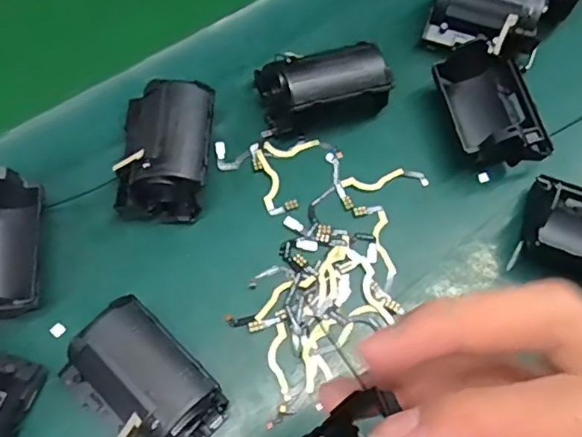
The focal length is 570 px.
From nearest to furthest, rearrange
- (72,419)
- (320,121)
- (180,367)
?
1. (180,367)
2. (72,419)
3. (320,121)

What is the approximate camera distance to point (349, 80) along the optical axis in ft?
1.03

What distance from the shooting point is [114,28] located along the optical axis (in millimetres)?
426

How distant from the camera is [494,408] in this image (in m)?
0.13

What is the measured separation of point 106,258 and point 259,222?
0.09 meters

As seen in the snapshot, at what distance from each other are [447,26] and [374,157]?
9.8cm

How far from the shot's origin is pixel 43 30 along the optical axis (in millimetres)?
413

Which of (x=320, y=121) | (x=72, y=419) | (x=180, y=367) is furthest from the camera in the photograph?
(x=320, y=121)

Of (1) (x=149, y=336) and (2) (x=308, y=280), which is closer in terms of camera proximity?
(1) (x=149, y=336)

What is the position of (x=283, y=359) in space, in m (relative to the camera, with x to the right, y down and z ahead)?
(-0.004, 0.072, 0.291)

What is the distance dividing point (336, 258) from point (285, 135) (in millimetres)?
82

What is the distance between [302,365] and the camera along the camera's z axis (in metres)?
0.29

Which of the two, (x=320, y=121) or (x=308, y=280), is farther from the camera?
(x=320, y=121)

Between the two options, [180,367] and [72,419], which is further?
[72,419]

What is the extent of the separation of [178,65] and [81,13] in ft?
0.40

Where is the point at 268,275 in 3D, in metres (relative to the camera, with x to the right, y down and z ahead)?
(-0.012, 0.031, 0.308)

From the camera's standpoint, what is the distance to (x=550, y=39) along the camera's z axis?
38.4cm

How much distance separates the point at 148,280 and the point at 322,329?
0.10 metres

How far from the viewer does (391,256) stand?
31.7cm

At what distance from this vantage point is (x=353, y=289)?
305mm

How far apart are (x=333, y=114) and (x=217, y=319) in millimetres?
142

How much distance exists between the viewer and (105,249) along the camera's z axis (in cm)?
31.0

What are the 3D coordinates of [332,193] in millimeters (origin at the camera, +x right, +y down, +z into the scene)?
(24, -14, 330)
